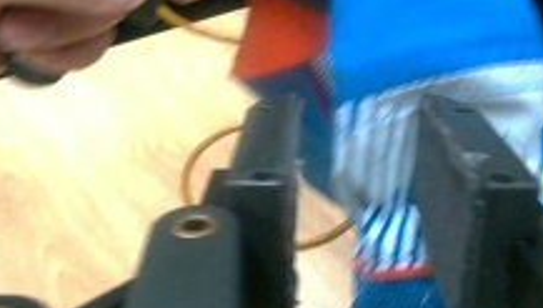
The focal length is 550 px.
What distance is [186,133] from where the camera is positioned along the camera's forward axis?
1.722 feet

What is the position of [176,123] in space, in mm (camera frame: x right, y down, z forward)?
(-91, -30, 536)

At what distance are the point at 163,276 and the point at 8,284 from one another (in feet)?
1.247

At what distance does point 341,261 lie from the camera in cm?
41.2

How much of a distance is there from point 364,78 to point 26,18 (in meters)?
0.113

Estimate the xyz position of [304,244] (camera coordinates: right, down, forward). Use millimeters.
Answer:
(26, 68, 420)

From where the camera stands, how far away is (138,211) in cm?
44.8

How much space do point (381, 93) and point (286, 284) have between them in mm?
64

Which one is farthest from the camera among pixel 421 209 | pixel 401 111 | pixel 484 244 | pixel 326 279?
pixel 326 279

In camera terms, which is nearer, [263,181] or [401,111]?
[263,181]

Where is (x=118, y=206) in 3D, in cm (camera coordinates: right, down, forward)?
(-12.2, 4.2, 45.1)

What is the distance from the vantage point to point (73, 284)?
0.395m

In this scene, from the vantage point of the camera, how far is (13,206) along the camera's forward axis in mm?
450

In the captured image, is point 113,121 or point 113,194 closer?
point 113,194

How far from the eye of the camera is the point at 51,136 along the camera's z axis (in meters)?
0.517

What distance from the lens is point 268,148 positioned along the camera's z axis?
0.086 metres

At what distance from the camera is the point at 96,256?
414 mm

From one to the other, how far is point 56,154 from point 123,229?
117mm

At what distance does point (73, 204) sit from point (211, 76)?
21.6 cm

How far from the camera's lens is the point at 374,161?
134 millimetres

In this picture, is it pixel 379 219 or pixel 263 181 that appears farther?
pixel 379 219

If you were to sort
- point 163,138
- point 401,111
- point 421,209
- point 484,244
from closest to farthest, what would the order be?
point 484,244
point 421,209
point 401,111
point 163,138

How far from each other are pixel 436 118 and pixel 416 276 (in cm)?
5.3
